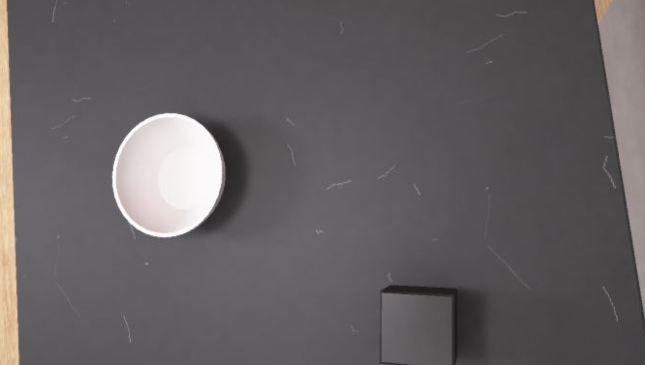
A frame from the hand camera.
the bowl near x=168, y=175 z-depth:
0.51 m
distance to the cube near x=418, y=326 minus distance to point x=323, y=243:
-0.07 m
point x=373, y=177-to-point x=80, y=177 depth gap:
0.07 m
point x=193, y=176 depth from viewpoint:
0.50 m
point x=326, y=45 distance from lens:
0.48 m
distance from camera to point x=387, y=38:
0.47 m
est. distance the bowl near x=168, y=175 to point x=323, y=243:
0.15 m
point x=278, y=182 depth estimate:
0.49 m
